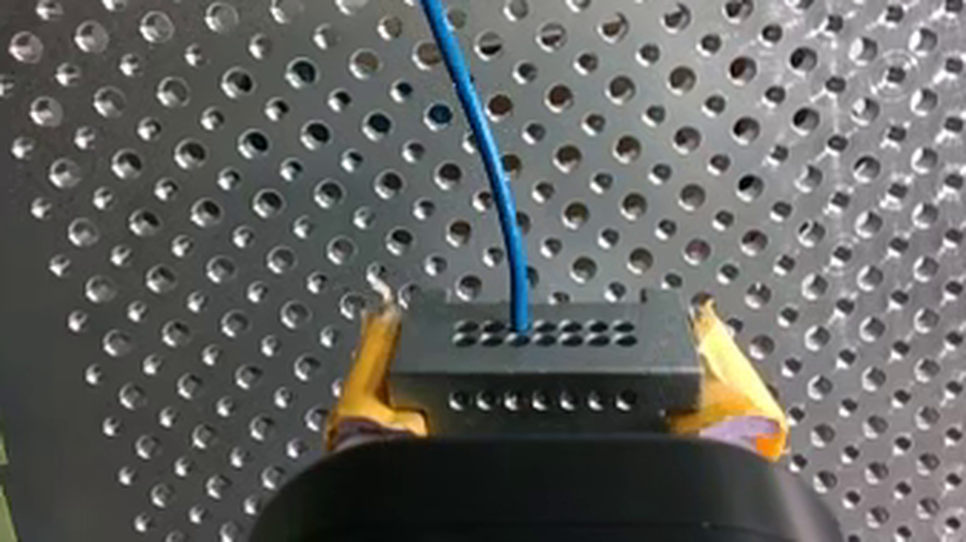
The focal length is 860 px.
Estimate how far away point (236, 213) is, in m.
0.285
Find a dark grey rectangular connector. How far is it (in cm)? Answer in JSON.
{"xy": [589, 377], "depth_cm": 12.1}
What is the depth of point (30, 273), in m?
0.287
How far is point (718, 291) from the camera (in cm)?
30.5
